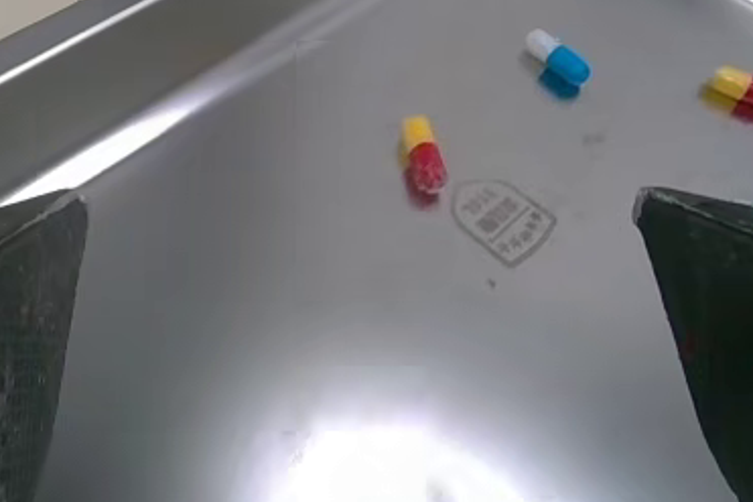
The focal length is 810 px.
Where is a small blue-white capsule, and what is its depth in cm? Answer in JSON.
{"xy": [546, 47], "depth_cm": 22.2}
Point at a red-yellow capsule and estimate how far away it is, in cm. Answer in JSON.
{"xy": [425, 167], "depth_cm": 19.0}
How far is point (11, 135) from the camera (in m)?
0.180
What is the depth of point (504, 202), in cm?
19.2
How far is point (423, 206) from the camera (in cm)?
18.9
